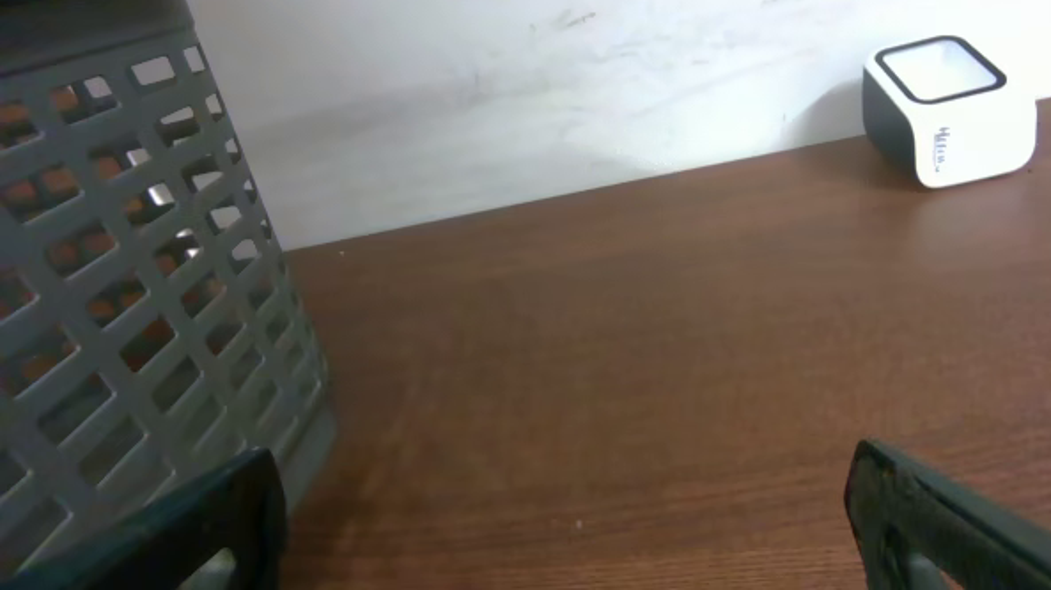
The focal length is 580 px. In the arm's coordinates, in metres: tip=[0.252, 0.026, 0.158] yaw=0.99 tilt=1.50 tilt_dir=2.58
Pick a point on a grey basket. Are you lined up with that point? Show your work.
Grey basket: pixel (163, 365)
Going straight down, the gripper lands: below the picture
Gap right in the picture ~ -0.189 m
Gap up in the picture ~ 0.126 m
Picture right, in the arm's axes = (cos(yaw), sin(yaw)) = (cos(0.99), sin(0.99)) = (0.549, 0.836)
Picture up, in the arm's axes = (-sin(yaw), cos(yaw)) = (-0.836, 0.549)
Move = gap right * picture right + gap up * picture up = -0.189 * (0.549, 0.836) + 0.126 * (-0.836, 0.549) = (-0.209, -0.089) m
New position = tip + move = (0.252, 0.026) + (-0.209, -0.089) = (0.043, -0.063) m
Distance to move = sqrt((-0.209)**2 + (-0.089)**2) = 0.227 m
Lined up (within 0.02 m)? 0.227 >= 0.02, so no
